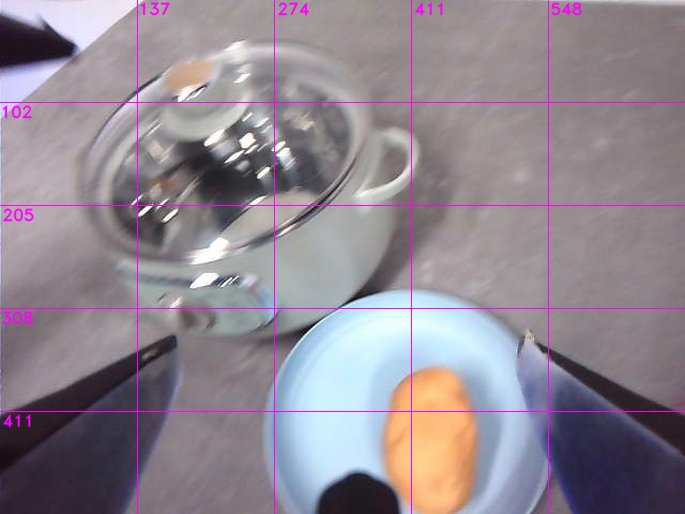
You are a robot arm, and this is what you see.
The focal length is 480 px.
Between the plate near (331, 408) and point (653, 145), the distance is 40 centimeters.
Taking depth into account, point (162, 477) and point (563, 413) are 36 centimeters apart.
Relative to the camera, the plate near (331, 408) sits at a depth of 38 centimeters.
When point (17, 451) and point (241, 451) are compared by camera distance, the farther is point (241, 451).
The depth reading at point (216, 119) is 35 centimeters.
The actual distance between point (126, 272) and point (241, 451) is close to 16 centimeters.
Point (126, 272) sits 35 centimeters from the camera.
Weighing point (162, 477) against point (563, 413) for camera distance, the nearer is point (563, 413).
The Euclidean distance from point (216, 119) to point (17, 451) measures 31 centimeters.
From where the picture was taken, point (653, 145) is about 47 centimeters away.
